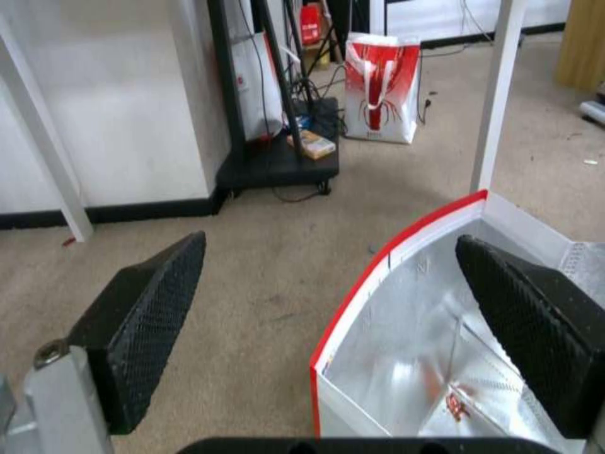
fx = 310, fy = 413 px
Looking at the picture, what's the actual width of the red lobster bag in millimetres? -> 270 millimetres
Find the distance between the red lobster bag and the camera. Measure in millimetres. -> 1164 millimetres
